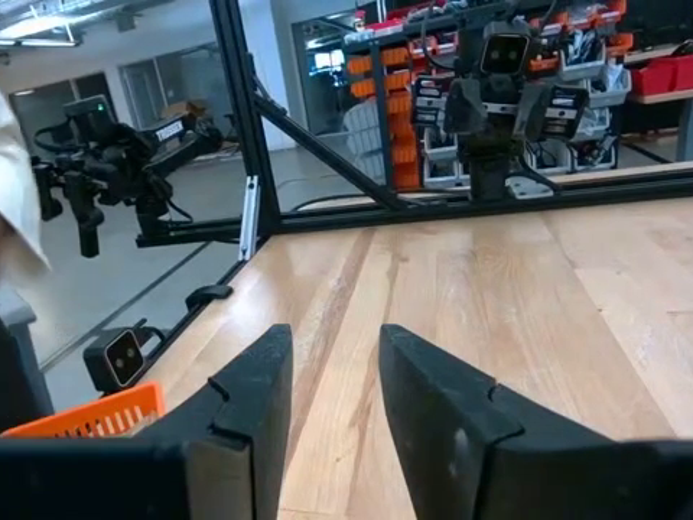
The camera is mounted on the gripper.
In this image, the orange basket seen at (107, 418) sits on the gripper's left.
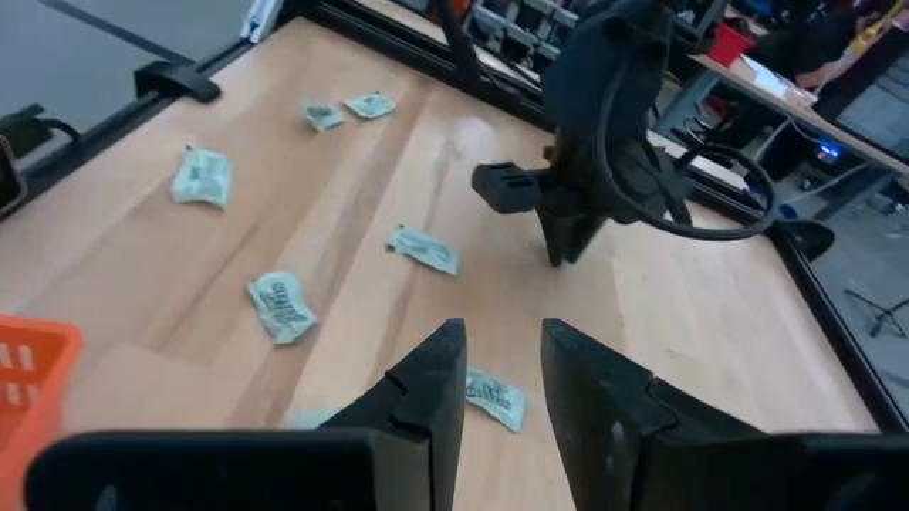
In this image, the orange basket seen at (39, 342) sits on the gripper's left.
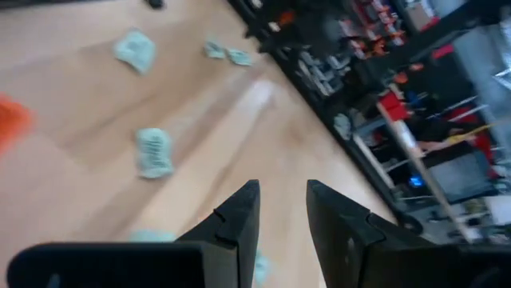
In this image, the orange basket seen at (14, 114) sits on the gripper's left.
